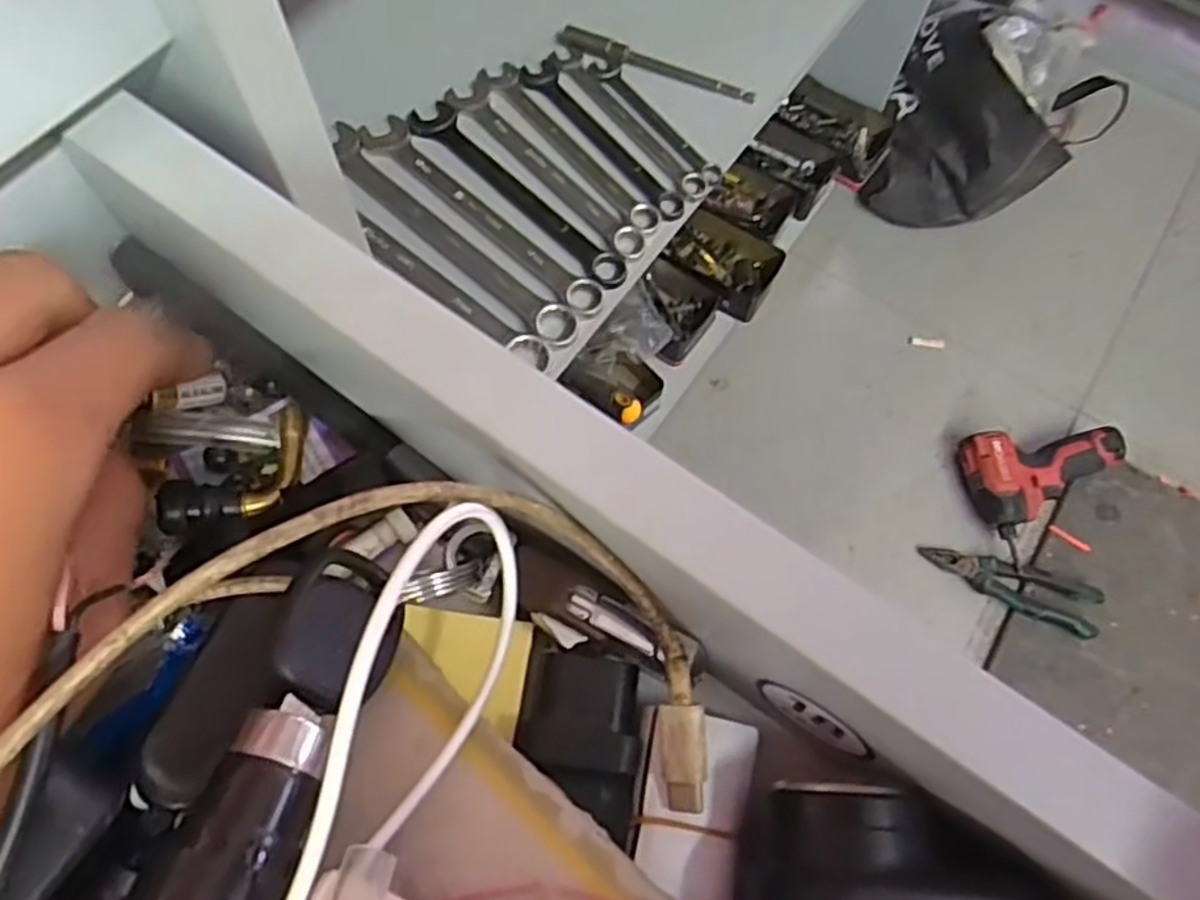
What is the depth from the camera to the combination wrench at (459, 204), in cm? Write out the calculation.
Edge pixels: (366, 129), (563, 292)
Physical size across the line of sight ≈ 16.7 cm
Apparent size = sqrt((563 - 366)^2 + (292 - 129)^2) = 256 px
Focal length ≈ 800 px
Distance = focal length * physical size / apparent size = 800 * 16.7 / 256 = 52.2 cm
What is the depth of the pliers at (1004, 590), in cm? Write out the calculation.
Edge pixels: (917, 553), (1095, 624)
Physical size across the line of sight ≈ 21.7 cm
Apparent size = sqrt((1095 - 917)^2 + (624 - 553)^2) = 192 px
Distance = focal length * physical size / apparent size = 800 * 21.7 / 192 = 90.4 cm
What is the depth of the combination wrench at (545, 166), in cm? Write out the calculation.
Edge pixels: (462, 101), (632, 244)
Physical size across the line of sight ≈ 15.0 cm
Apparent size = sqrt((632 - 462)^2 + (244 - 101)^2) = 222 px
Distance = focal length * physical size / apparent size = 800 * 15.0 / 222 = 54.1 cm
